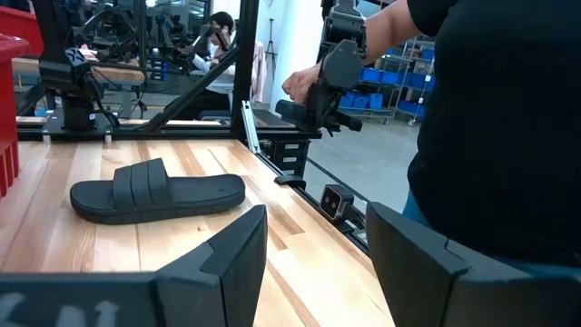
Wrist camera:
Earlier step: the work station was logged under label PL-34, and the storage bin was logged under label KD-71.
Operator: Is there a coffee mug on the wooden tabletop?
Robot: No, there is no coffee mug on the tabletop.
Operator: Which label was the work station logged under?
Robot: The work station was logged under label PL-34.
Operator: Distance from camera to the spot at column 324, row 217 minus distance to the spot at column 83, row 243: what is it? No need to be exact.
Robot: roughly 149 millimeters
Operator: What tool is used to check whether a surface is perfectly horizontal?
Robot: A spirit level
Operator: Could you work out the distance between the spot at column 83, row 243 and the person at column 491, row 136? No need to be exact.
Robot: roughly 540 millimeters
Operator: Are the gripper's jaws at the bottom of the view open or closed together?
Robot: The gripper's jaws are open, with a gap between them.
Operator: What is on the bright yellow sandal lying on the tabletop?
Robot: The sandal is black, not yellow.
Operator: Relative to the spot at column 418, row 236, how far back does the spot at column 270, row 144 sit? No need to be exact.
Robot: roughly 817 millimeters
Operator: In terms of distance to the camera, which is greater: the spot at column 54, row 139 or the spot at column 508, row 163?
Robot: the spot at column 54, row 139
